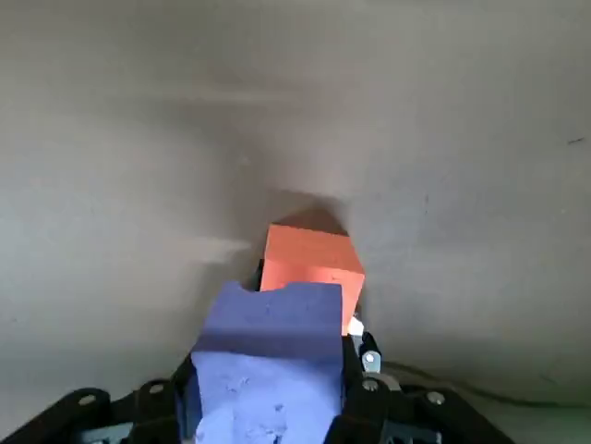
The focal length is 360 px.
Out of the purple block at [268, 356] and the orange block at [309, 259], closest to the camera is the purple block.
The distance from the camera to the point at [120, 109] is 23.4 cm.
Relative to the camera, the point at [167, 296] sits at a depth of 28.0 cm.
The point at [276, 349] has a depth from the camera of 12.8 cm.
The range from the camera to the point at [20, 80] is 22.8 cm.
Of the point at [410, 331] and the point at [247, 104], the camera is farther from the point at [410, 331].
From where the picture was taken, the point at [454, 144] is about 24.2 cm away.
The direct distance between the orange block at [309, 259] and the purple block at [268, 356] works out to 8.4 cm.
